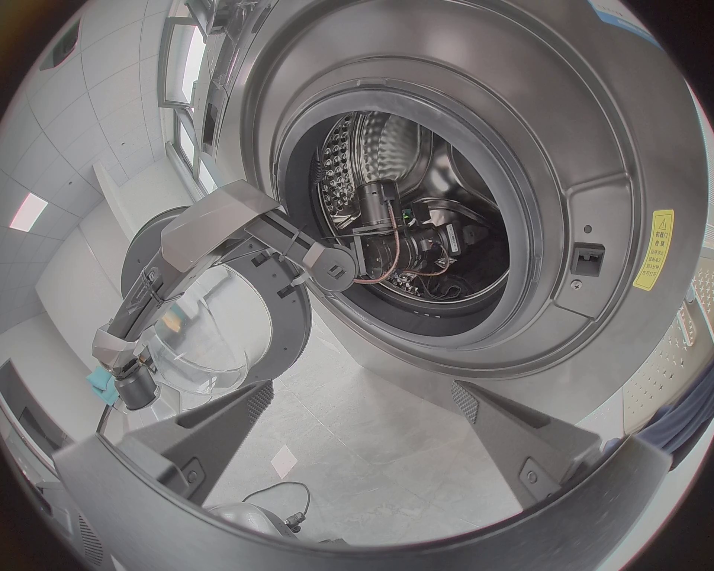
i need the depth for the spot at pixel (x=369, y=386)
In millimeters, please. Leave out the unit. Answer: 578
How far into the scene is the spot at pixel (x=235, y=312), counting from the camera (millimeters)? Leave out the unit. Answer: 323
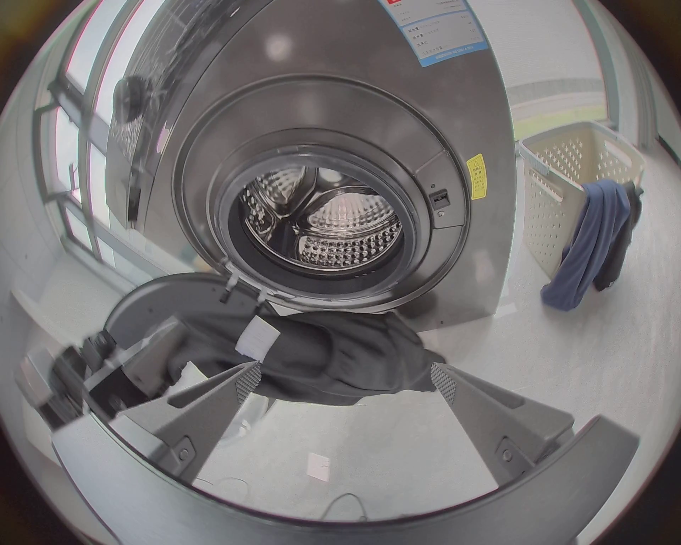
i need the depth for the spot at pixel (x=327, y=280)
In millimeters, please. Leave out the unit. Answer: 436
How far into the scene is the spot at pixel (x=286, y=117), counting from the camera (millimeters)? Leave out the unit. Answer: 134
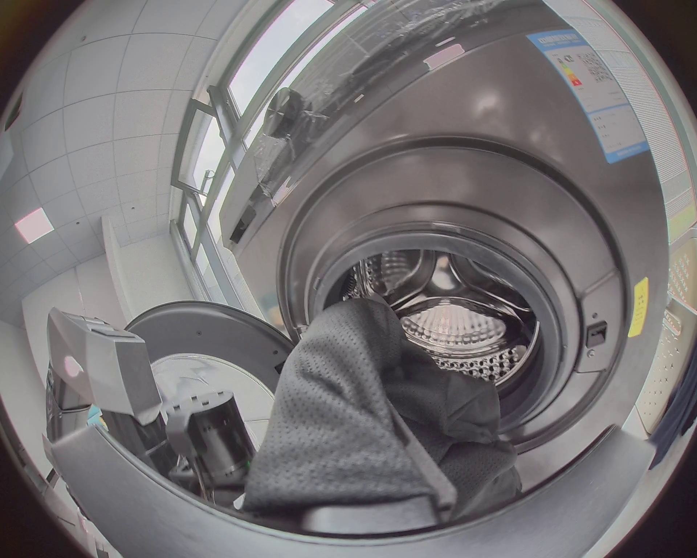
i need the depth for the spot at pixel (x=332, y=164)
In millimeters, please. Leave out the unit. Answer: 162
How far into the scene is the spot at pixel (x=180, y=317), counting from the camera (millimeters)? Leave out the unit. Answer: 237
